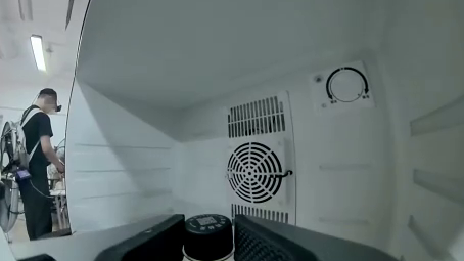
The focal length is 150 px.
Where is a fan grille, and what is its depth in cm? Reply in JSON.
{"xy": [257, 172], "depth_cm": 20.0}
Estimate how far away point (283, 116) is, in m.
0.19
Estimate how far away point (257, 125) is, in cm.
21.2
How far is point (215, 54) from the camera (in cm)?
15.7
